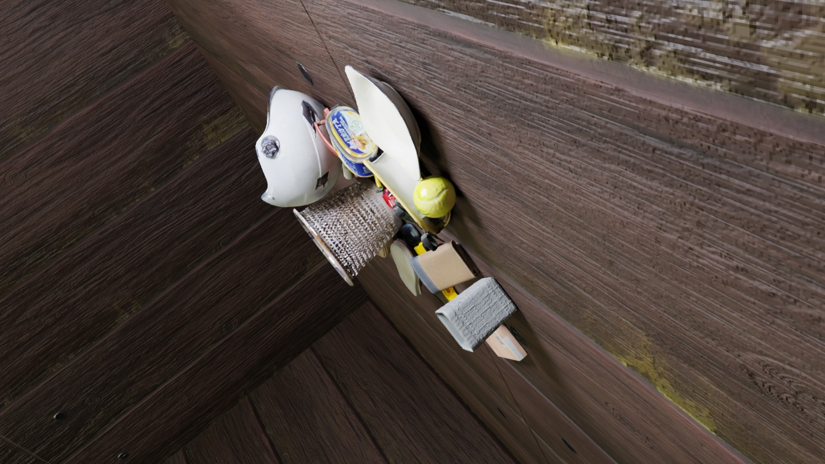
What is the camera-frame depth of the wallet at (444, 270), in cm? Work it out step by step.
Edges: (420, 279), (469, 257)
Actual span parallel to the image plane ≈ 10.4 cm
Apparent span = √((469 − 420)² + (279 − 257)²) = 54 px
Focal length ≈ 590 px
Depth = focal length × actual span / apparent span = 590 × 10.4 / 54 = 113.6 cm
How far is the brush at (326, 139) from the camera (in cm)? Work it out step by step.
Edges: (324, 108), (352, 178)
Actual span parallel to the image plane ≈ 15.1 cm
Apparent span = √((352 − 324)² + (178 − 108)²) = 75 px
Depth = focal length × actual span / apparent span = 590 × 15.1 / 75 = 118.8 cm
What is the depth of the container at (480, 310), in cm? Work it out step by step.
Edges: (450, 334), (504, 291)
Actual span parallel to the image plane ≈ 12.6 cm
Apparent span = √((504 − 450)² + (334 − 291)²) = 69 px
Depth = focal length × actual span / apparent span = 590 × 12.6 / 69 = 107.7 cm
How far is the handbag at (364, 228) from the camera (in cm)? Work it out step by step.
Edges: (362, 179), (362, 264)
Actual span parallel to the image plane ≈ 22.6 cm
Apparent span = 264 − 179 = 85 px
Depth = focal length × actual span / apparent span = 590 × 22.6 / 85 = 156.9 cm
